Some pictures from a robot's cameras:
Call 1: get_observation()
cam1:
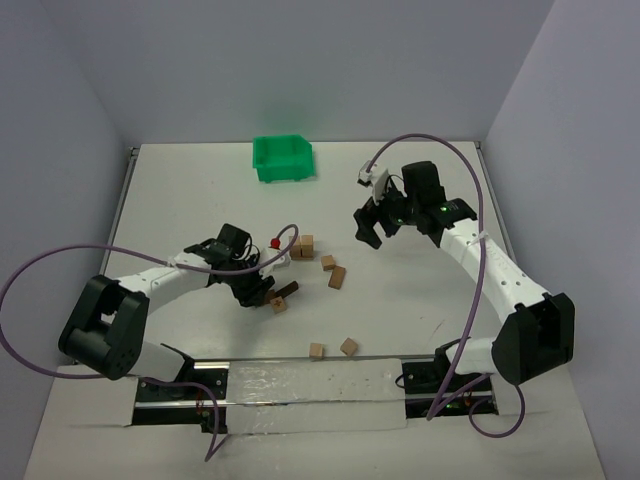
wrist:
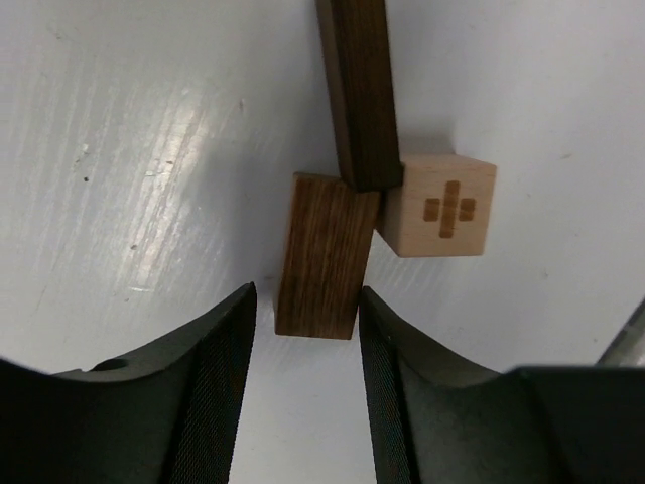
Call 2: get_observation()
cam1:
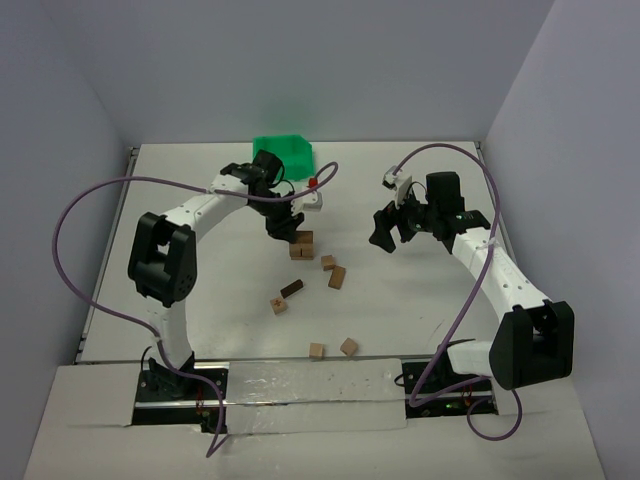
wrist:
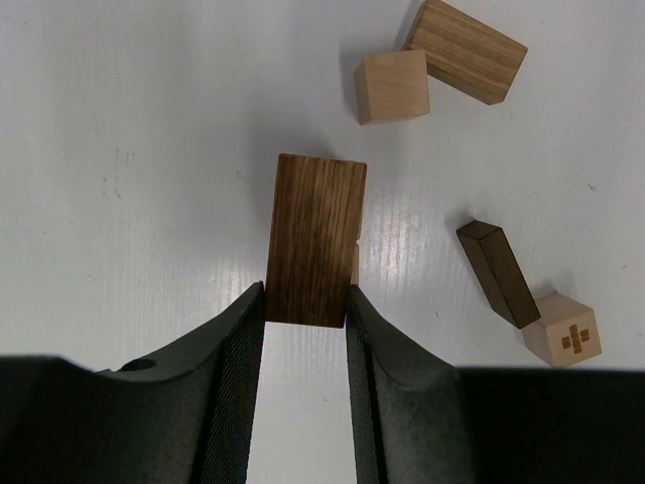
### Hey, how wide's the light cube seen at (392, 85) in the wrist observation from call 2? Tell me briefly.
roughly 1.4 in

